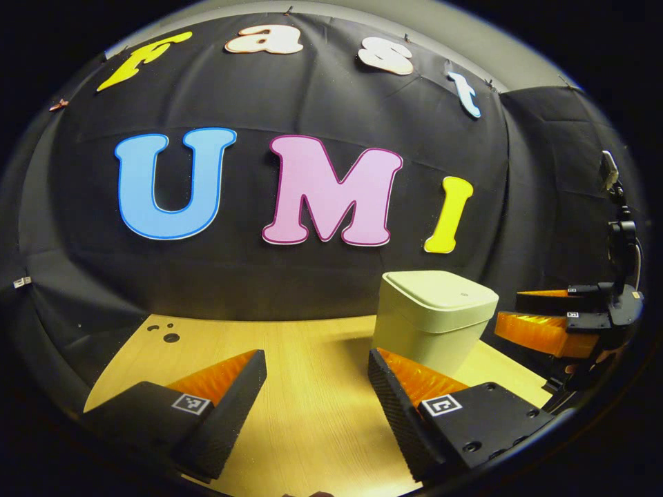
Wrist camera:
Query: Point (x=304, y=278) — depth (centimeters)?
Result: approximately 59.4 cm
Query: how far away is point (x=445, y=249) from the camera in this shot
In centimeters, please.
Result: approximately 70.8 cm
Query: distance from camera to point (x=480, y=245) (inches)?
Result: approximately 30.6 in
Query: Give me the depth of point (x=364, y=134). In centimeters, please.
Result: approximately 52.0 cm
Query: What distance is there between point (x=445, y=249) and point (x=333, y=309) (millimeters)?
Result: approximately 453 mm
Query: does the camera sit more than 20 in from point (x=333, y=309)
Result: yes
